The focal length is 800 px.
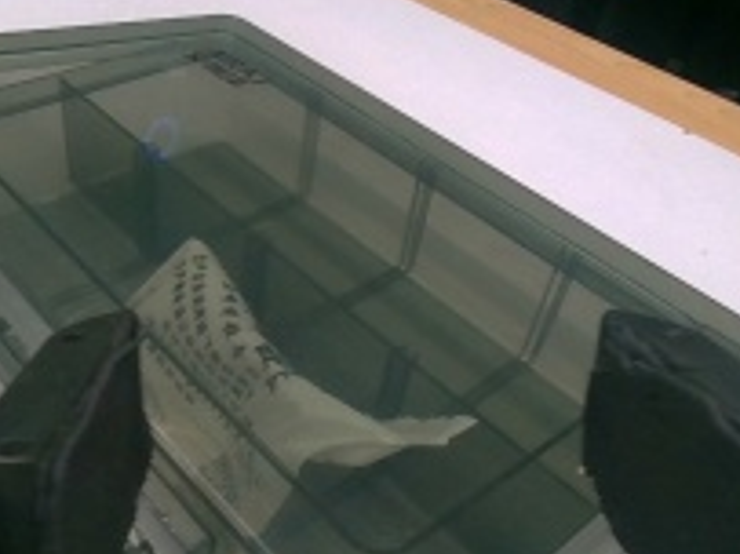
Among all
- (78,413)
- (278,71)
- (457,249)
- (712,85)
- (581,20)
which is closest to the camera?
(78,413)

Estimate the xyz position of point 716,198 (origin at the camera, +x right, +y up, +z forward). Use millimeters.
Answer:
(134, 30, 323)

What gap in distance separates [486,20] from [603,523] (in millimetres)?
400

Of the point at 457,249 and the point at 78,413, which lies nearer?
the point at 78,413

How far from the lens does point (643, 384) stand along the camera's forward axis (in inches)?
3.46

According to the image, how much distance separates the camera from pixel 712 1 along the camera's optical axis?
76.37 inches

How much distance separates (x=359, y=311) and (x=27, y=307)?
0.119 metres

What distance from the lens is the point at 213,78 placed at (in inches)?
10.85

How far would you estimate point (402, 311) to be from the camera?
9.43 inches

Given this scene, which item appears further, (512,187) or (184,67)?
(184,67)

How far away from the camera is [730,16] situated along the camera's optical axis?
6.324ft

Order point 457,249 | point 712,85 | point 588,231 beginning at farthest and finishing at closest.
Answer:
1. point 712,85
2. point 457,249
3. point 588,231

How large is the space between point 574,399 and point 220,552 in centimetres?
13.6

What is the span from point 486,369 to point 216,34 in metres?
0.141

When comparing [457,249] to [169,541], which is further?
[457,249]

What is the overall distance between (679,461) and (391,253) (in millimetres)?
176

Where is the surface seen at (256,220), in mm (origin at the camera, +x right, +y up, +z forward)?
(-38, 19, 264)

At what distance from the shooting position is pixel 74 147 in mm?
247

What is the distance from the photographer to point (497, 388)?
222 millimetres

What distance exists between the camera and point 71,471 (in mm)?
66

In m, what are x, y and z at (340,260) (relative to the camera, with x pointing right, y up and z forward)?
(-0.010, 0.005, 0.254)

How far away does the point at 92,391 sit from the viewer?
75 millimetres

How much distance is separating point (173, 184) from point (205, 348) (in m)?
0.071
